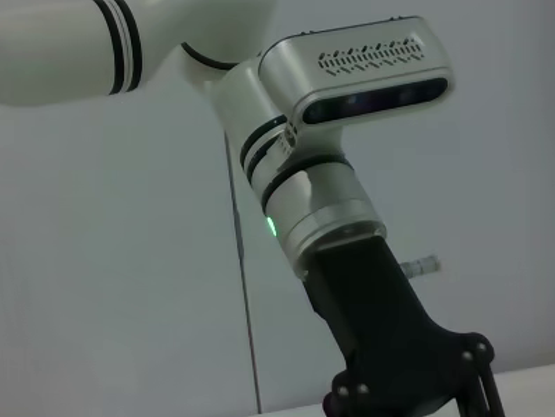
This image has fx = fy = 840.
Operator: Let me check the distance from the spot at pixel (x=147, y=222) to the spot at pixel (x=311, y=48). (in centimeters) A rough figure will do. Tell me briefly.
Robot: The distance is about 41 cm.
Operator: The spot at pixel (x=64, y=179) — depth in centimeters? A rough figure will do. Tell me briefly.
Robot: Estimated at 78 cm.
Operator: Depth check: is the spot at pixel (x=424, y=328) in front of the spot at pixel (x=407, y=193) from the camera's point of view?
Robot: Yes
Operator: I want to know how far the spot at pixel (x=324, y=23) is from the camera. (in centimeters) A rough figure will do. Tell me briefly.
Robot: 83 cm from the camera.
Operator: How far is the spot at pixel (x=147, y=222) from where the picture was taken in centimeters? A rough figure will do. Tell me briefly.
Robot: Its depth is about 80 cm.
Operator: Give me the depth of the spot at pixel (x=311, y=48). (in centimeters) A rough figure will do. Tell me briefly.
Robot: The spot at pixel (x=311, y=48) sits about 43 cm away.
